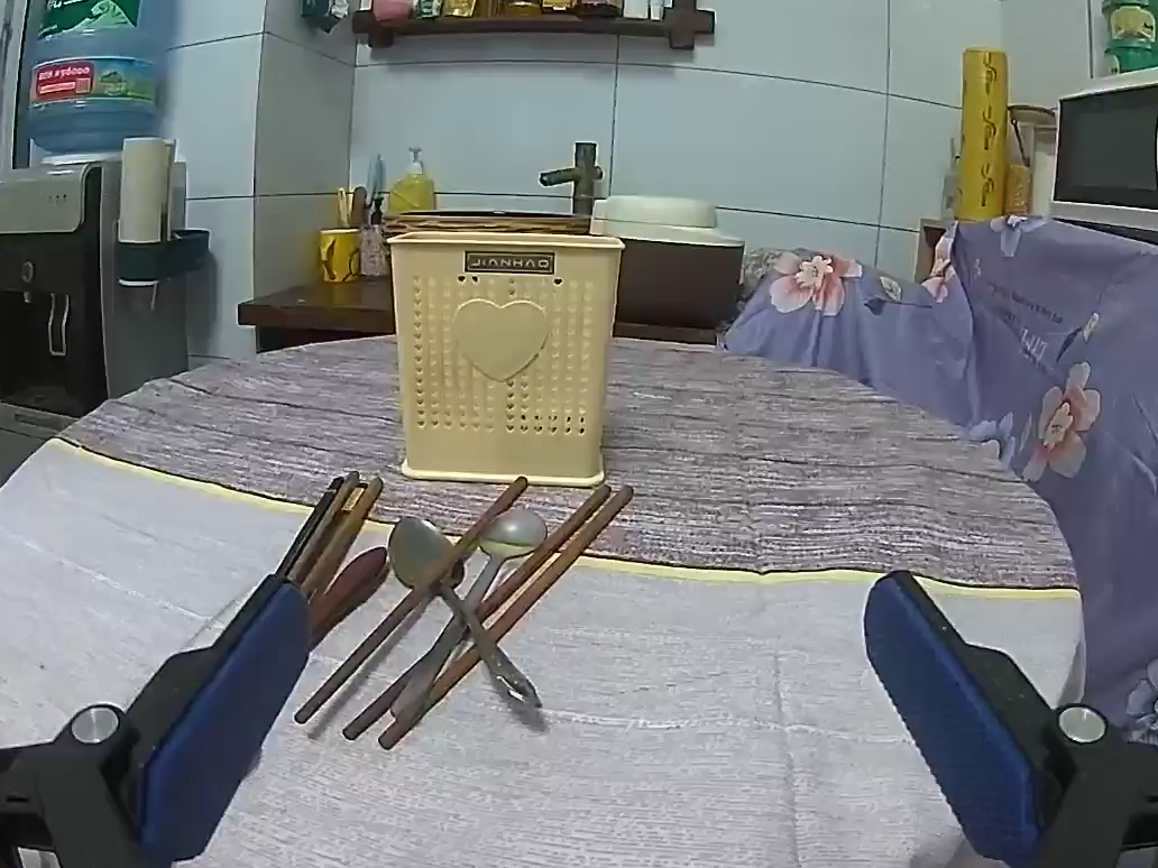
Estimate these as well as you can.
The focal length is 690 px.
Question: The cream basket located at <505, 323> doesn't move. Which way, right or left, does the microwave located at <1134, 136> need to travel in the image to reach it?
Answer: left

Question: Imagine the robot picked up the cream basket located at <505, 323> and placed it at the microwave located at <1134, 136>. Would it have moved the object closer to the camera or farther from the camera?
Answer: farther

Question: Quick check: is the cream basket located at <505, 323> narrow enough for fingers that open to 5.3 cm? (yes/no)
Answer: no

